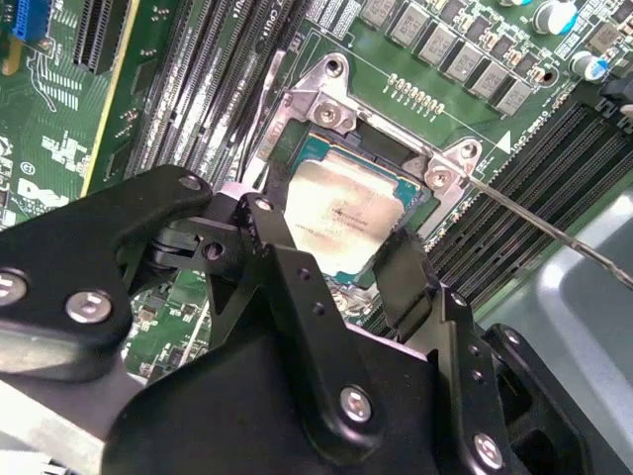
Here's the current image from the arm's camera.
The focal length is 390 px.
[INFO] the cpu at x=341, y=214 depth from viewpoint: 147 millimeters
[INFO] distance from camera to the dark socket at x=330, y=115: 129 millimeters
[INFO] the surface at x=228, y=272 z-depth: 107 millimeters
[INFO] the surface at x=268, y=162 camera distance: 143 millimeters
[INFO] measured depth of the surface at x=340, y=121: 131 millimeters
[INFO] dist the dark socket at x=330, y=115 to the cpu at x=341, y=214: 37 millimeters
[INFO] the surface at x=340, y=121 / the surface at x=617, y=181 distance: 107 millimeters
